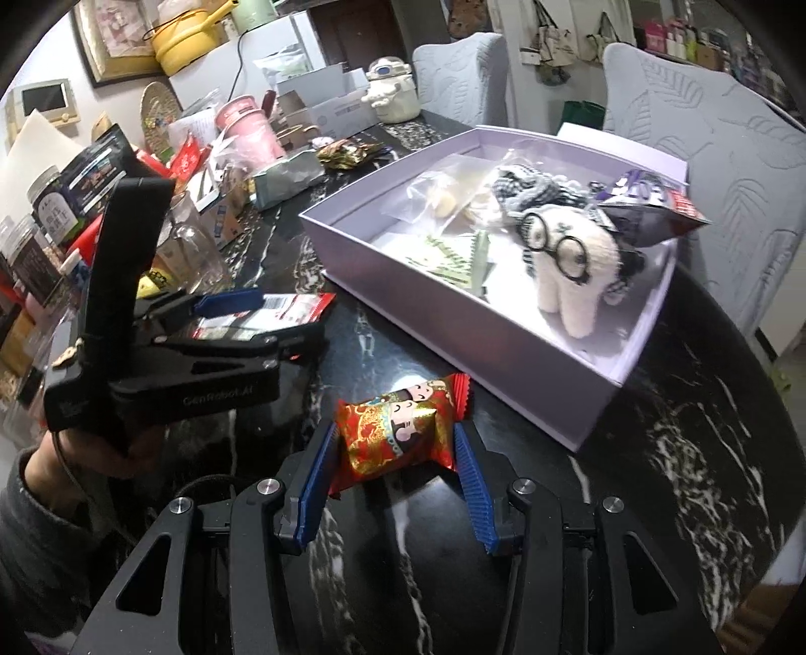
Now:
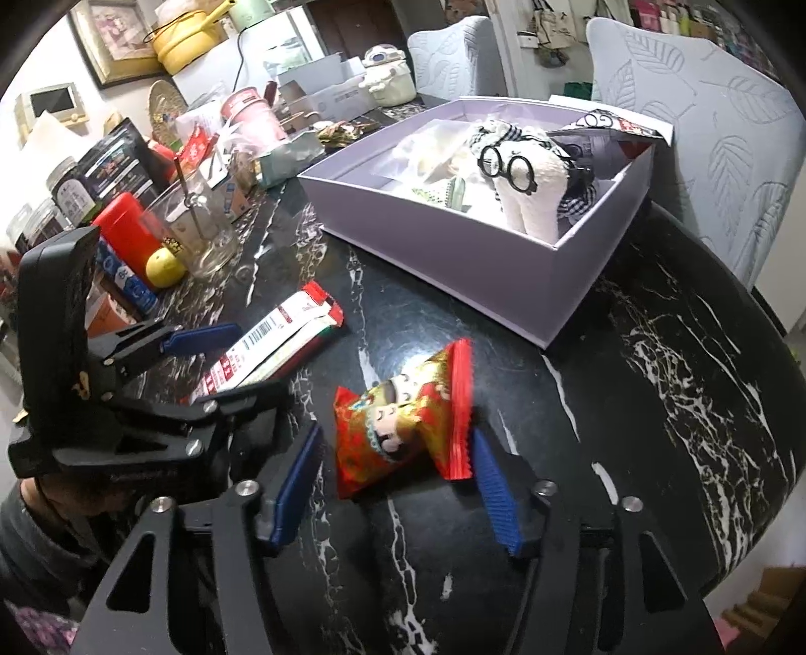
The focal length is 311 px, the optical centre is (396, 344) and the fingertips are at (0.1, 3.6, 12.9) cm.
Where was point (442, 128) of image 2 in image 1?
[462, 167]
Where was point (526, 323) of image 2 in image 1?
[559, 427]
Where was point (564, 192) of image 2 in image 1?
[612, 280]
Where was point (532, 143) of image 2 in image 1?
[581, 215]
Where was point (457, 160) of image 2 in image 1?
[476, 203]
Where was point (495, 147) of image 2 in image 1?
[539, 214]
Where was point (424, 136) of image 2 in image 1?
[443, 175]
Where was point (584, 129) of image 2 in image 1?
[638, 204]
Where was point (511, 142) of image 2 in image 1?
[555, 207]
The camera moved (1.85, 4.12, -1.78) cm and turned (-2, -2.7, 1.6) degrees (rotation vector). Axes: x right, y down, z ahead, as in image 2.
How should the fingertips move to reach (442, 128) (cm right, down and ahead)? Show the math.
Match in image 1: (462, 167)
Lens distortion: significant, but it mostly cancels in the depth
Without the rotation = (462, 167) rotated by (2, 2.7, -1.6) degrees = (474, 148)
Shift in x = 474 - 442 = 32 px
Pixels from centre = 474 - 396 = 78 px
Depth = (focal length × move right - pixels from centre × move ahead) / shift = (311 × 1.85 - 78 × (-1.78)) / 32 = (575.35 - (-138.84)) / 32 = 714.19 / 32 = 22.3 cm
Right of the camera ≈ 4.0 cm
Down from the camera ≈ -18.9 cm
Offset = (right, down, depth) - fingertips = (4.0, -18.9, 22.3) - (0.1, 3.6, 12.9) = (3.9, -22.5, 9.4) cm
Is that point where the fingertips would close? no
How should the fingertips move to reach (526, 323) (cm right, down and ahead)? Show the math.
Match in image 1: (559, 427)
Lens distortion: too large to triangulate
Depth by eye ≈ 13.9 cm
Right of the camera ≈ 6.2 cm
Down from the camera ≈ -1.0 cm
Offset = (right, down, depth) - fingertips = (6.2, -1.0, 13.9) - (0.1, 3.6, 12.9) = (6.1, -4.6, 1.0) cm
Is that point where the fingertips would close? no
